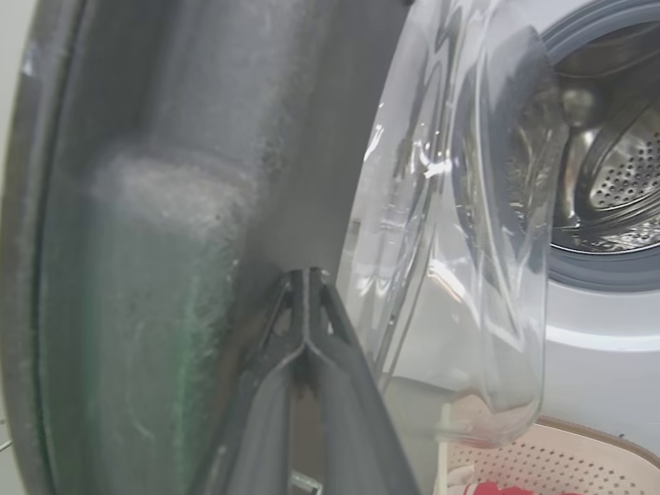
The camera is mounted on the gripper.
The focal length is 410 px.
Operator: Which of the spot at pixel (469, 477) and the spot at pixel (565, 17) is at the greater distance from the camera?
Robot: the spot at pixel (469, 477)
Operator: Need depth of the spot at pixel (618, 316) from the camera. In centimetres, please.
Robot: 54.0 cm
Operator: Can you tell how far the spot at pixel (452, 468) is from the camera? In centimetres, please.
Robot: 57.9 cm
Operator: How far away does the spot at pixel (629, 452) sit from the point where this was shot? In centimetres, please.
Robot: 52.5 cm
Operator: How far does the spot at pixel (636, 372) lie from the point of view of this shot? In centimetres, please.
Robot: 54.9 cm
